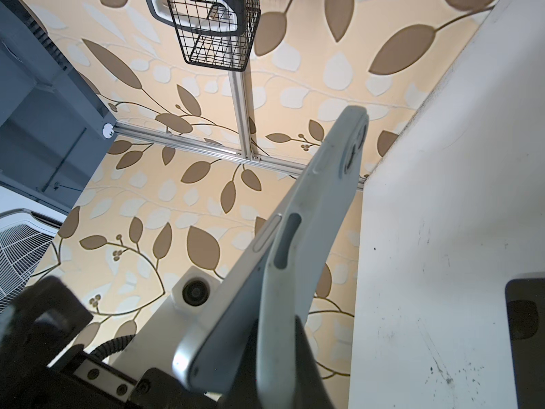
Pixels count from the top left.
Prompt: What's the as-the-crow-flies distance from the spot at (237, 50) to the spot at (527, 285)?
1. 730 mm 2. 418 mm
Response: 2. 418 mm

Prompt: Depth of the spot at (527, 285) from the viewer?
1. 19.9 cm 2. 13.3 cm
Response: 1. 19.9 cm

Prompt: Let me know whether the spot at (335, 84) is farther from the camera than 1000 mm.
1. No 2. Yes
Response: 1. No

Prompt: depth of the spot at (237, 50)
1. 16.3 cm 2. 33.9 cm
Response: 2. 33.9 cm

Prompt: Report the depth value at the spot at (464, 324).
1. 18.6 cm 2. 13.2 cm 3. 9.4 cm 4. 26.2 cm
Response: 4. 26.2 cm

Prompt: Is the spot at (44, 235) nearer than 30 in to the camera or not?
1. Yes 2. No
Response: 2. No

